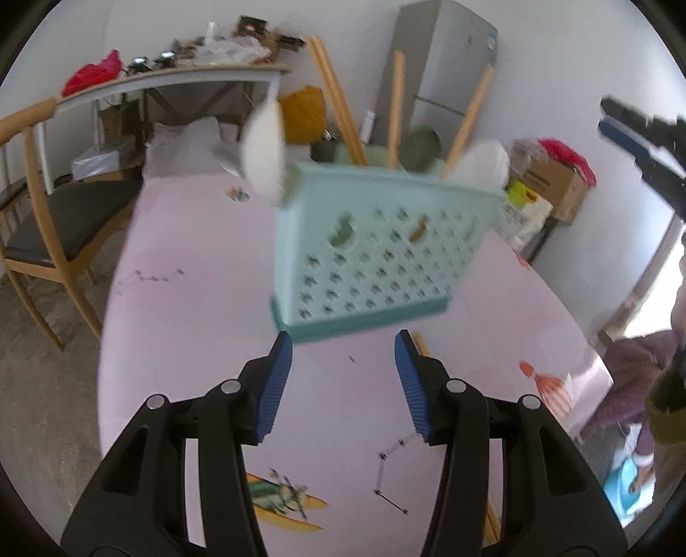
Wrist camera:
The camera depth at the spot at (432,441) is 6.3 centimeters.
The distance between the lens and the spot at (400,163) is 18.3 centimeters.
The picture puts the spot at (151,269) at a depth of 22.5 centimeters.
